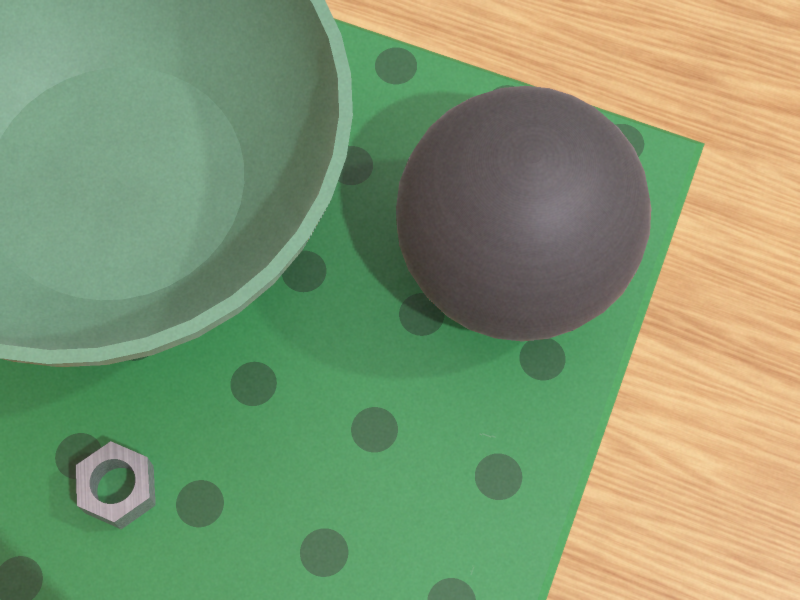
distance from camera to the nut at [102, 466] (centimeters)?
roughly 30.7 centimetres

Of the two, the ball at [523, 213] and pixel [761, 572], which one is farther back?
pixel [761, 572]

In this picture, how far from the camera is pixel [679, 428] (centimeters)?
roughly 102.5 centimetres

